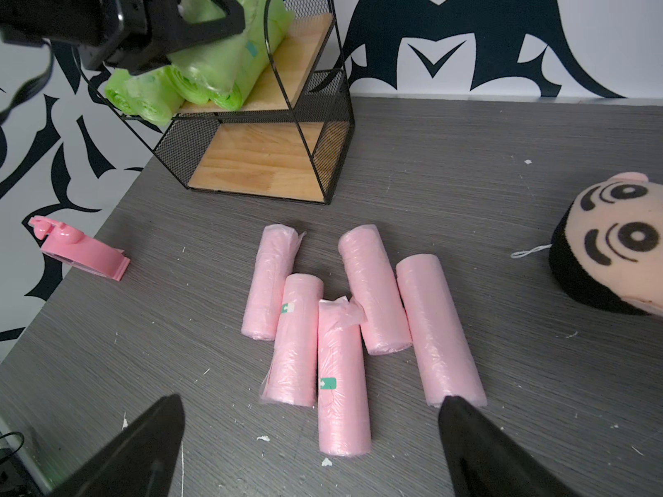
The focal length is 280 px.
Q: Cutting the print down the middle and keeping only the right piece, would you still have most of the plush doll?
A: yes
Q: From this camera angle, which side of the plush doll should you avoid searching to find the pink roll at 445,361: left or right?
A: right
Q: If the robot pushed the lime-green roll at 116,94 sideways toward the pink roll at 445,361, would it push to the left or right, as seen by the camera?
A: right
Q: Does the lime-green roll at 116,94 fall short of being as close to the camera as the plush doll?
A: yes
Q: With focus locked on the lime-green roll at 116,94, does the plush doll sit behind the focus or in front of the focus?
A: in front of the focus
